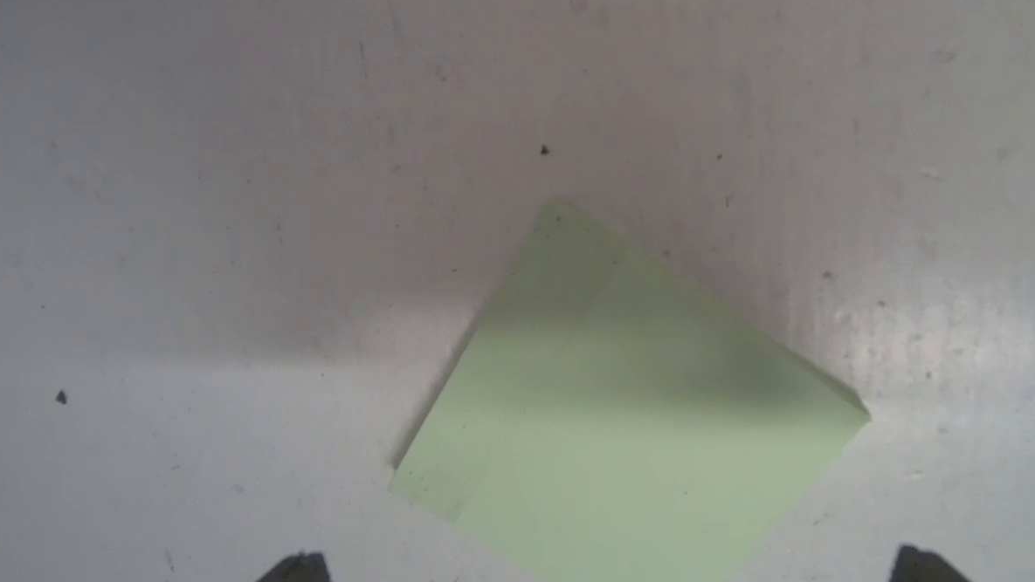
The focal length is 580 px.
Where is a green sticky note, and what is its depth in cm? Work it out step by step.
Pixel: (624, 435)
Opposite edges: (469, 339), (767, 533)
Apparent size = √((767 − 469)² + (533 − 339)²) = 356 px
Physical size ≈ 8.1 cm
Distance = focal length × physical size ÷ apparent size = 580 × 8.1 ÷ 356 = 13.2 cm
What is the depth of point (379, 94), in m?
0.117
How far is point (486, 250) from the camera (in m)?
0.125
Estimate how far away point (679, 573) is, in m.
0.145
